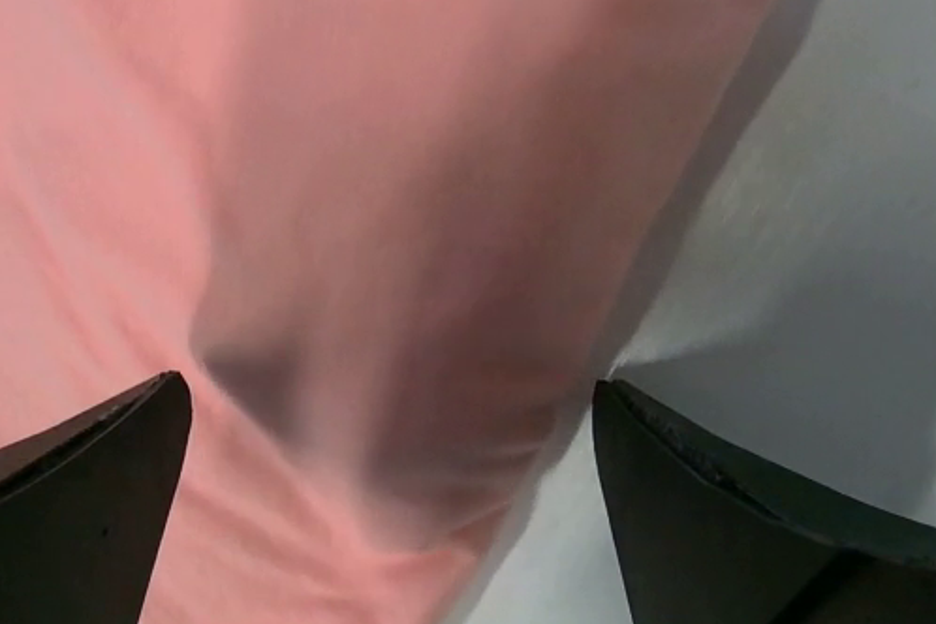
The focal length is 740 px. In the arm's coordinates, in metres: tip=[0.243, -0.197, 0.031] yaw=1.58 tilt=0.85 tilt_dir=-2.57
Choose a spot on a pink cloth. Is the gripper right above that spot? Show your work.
Pink cloth: at (239, 128)
Spot straight below the gripper: (389, 390)
Gap right in the picture ≈ -0.035 m
Gap up in the picture ≈ 0.052 m
Picture right, in the arm's axes = (cos(yaw), sin(yaw)) = (cos(1.58), sin(1.58)) = (-0.009, 1.000)
Picture up, in the arm's axes = (-sin(yaw), cos(yaw)) = (-1.000, -0.009)
Move = gap right * picture right + gap up * picture up = -0.035 * (-0.009, 1.000) + 0.052 * (-1.000, -0.009) = (-0.052, -0.035) m
Goal = tip + move = (0.243, -0.197) + (-0.052, -0.035) = (0.191, -0.232) m
Length of the move = sqrt((-0.052)^2 + (-0.035)^2) = 0.063 m
Lined up (within 0.02 m)? 0.063 >= 0.02, so no
